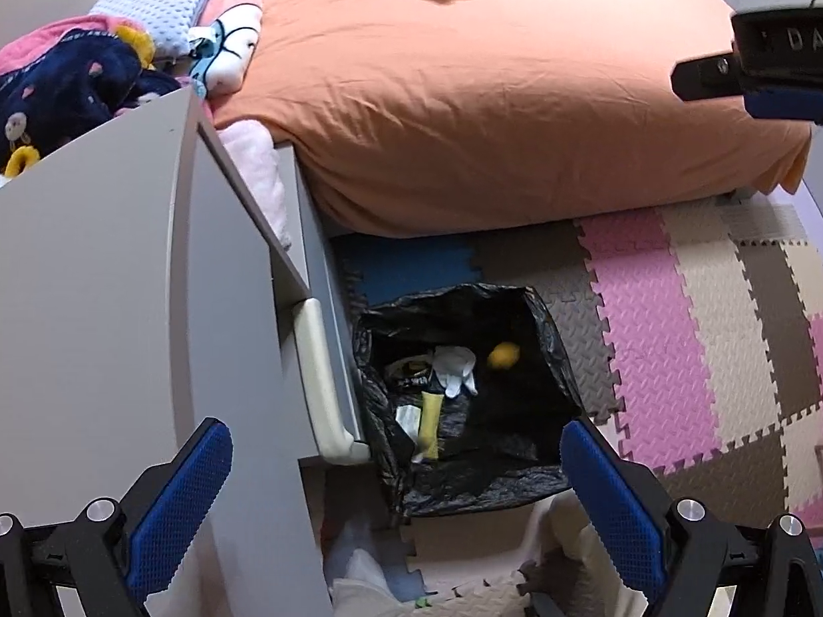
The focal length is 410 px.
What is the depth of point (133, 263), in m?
0.15
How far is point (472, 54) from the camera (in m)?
0.59
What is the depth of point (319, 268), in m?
0.64
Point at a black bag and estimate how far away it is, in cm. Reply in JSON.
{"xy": [497, 439], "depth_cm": 76.6}
